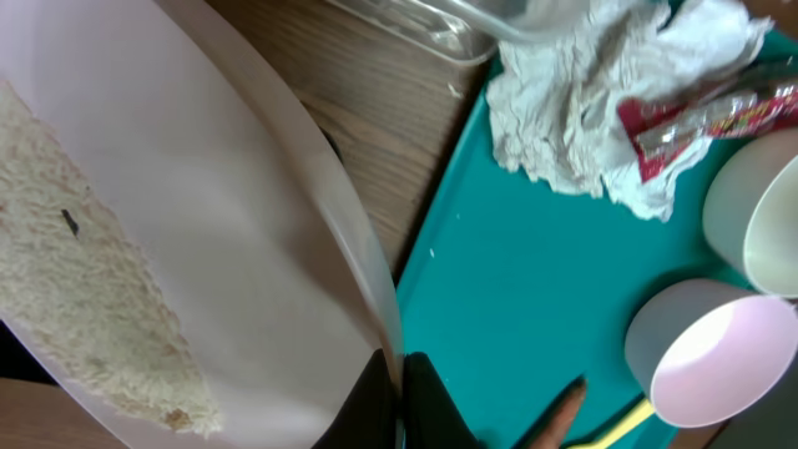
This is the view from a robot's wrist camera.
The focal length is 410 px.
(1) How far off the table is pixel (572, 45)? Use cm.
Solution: 2.7
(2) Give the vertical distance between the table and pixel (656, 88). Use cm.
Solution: 2.2
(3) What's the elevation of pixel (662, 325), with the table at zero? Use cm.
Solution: 2.3
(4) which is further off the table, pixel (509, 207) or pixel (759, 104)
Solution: pixel (759, 104)
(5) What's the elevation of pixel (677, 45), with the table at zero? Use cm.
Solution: 2.9
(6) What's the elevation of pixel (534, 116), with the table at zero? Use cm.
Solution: 1.7
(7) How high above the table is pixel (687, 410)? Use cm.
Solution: 3.0
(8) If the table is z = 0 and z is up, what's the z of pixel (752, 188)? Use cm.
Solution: 3.1
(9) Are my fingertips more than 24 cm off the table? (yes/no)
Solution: No.
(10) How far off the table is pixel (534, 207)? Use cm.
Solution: 0.0
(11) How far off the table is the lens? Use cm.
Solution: 24.5
